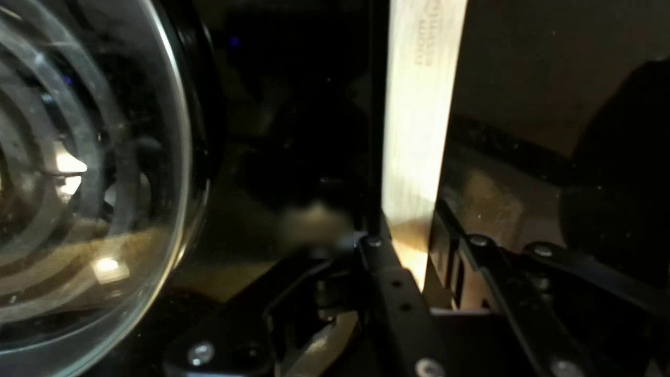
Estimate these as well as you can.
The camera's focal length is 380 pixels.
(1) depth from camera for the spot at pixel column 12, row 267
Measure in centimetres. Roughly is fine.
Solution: roughly 15 cm
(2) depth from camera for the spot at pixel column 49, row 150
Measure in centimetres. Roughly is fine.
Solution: roughly 14 cm
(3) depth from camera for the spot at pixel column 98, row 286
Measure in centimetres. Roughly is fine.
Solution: roughly 16 cm
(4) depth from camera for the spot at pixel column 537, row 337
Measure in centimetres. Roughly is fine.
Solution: roughly 8 cm
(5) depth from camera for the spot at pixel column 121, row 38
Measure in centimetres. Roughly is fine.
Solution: roughly 12 cm
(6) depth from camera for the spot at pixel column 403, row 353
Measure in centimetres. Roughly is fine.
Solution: roughly 7 cm
